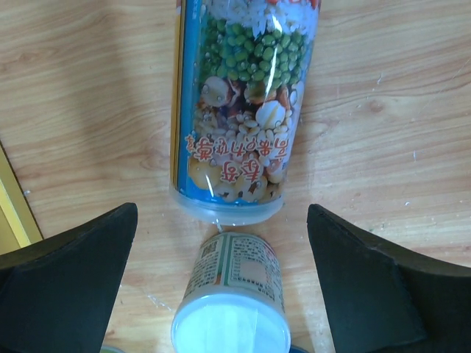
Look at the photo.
Does the can seen at column 231, row 309 lie closer than 10 centimeters to the tips of the claw? Answer in JSON.
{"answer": true}
